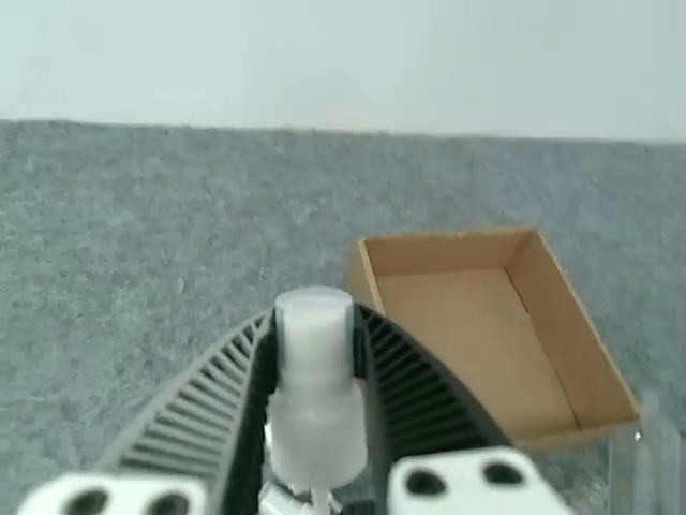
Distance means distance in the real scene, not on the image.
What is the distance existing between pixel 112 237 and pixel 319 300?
1.200ft

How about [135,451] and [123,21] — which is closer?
[135,451]

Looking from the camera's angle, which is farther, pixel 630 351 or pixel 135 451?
pixel 630 351

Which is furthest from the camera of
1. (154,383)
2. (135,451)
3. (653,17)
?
(653,17)

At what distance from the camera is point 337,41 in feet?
1.62

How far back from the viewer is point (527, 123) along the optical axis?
0.61m

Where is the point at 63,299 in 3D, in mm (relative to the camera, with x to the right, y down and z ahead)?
(-214, 35, 387)

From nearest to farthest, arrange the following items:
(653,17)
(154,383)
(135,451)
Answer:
(135,451) < (154,383) < (653,17)

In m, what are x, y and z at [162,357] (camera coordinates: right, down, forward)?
(-0.132, 0.078, 0.375)

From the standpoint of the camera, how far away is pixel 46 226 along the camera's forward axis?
42.5cm

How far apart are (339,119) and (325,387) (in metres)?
0.48

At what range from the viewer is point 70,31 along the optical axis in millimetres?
449

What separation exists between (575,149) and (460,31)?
0.22 metres

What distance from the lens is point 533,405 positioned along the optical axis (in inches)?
15.63

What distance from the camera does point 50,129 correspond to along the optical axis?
494 mm

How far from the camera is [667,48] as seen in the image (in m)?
0.53

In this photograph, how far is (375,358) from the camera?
0.352 ft

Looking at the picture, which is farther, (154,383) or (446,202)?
(446,202)

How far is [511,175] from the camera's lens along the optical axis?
567 millimetres

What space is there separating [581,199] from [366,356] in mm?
521

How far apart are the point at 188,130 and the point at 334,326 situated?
0.47 meters

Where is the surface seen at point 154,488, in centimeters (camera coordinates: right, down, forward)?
(-2.6, 3.3, 7.0)

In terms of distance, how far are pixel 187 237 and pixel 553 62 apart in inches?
16.97
